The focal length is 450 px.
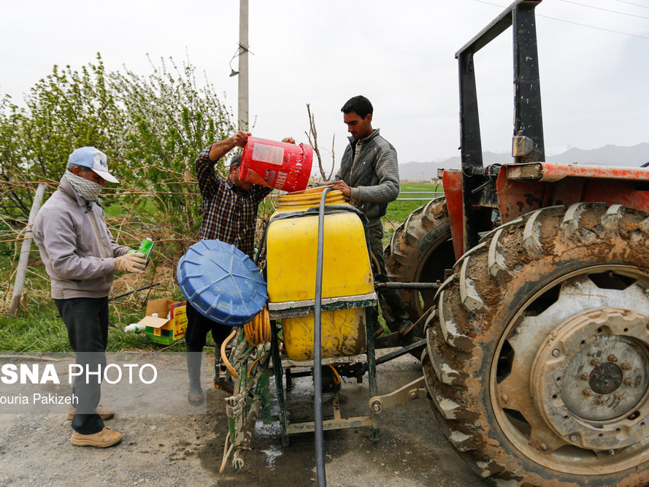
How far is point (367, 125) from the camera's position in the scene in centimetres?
364

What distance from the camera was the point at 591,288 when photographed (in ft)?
7.48

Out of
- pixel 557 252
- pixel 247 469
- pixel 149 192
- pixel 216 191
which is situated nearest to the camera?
pixel 557 252

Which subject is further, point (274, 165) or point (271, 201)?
point (271, 201)

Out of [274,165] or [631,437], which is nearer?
[631,437]

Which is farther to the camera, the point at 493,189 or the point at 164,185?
the point at 164,185

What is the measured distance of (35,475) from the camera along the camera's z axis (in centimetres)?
258

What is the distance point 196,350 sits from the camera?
3436 millimetres

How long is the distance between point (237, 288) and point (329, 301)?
50 centimetres

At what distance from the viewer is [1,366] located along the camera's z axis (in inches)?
162

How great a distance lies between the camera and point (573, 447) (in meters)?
2.38

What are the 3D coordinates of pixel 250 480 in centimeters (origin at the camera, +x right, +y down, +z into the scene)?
(-42, 134, 251)

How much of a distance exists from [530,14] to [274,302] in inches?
82.3

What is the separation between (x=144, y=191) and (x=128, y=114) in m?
2.48

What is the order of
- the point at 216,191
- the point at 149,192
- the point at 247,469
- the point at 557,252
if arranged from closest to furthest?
the point at 557,252 < the point at 247,469 < the point at 216,191 < the point at 149,192

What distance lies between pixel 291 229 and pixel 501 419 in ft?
4.69

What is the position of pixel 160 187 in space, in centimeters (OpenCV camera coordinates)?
(-216, -74, 585)

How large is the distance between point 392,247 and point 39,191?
13.6 ft

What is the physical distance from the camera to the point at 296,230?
239 centimetres

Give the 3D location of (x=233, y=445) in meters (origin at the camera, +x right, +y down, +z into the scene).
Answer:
(-0.48, 1.06, 2.35)

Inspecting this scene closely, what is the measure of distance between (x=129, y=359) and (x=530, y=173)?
3854mm

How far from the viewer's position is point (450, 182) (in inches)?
129

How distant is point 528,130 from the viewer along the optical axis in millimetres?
2479
